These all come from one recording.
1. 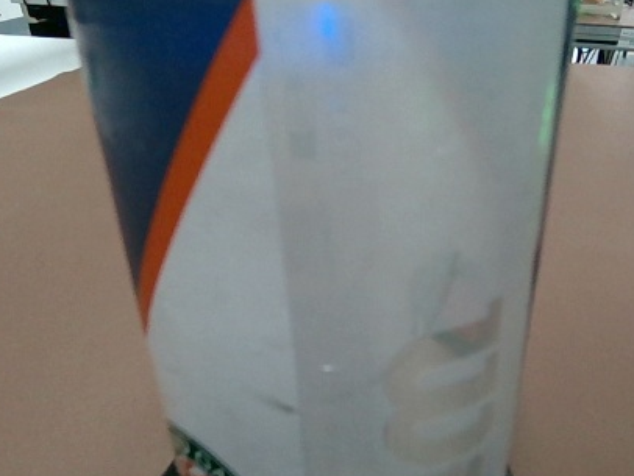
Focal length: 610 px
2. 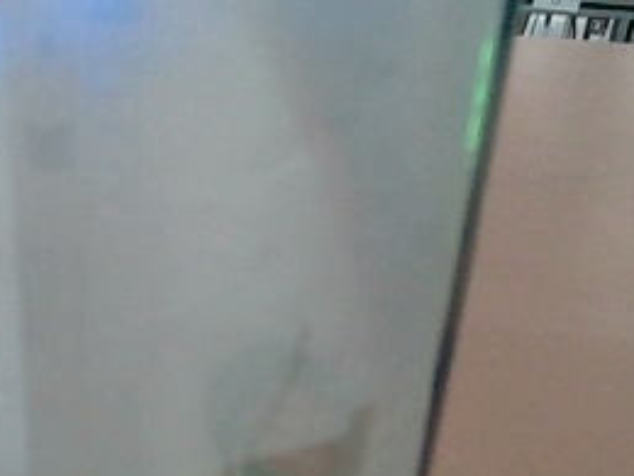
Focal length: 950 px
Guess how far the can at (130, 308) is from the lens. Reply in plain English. The distance between the lens and the can at (130, 308) is 69 millimeters.
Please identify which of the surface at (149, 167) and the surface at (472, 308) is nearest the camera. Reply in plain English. From the camera's viewpoint, the closer of the surface at (149, 167) and the surface at (472, 308) is the surface at (149, 167).
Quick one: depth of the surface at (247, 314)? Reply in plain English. Relative to the camera, the surface at (247, 314) sits at a depth of 72 millimeters.
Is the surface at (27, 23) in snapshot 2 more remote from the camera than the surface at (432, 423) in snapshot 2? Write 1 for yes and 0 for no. 0
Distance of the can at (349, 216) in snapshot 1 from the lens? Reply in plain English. The camera sees the can at (349, 216) in snapshot 1 at a depth of 79 millimeters.
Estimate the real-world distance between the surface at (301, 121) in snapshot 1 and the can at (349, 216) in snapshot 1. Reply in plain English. The distance of the surface at (301, 121) in snapshot 1 from the can at (349, 216) in snapshot 1 is about 13 millimeters.
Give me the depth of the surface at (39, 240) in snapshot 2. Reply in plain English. The surface at (39, 240) in snapshot 2 sits 66 millimeters from the camera.
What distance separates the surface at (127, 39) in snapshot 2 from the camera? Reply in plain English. The camera depth at the surface at (127, 39) in snapshot 2 is 62 millimeters.
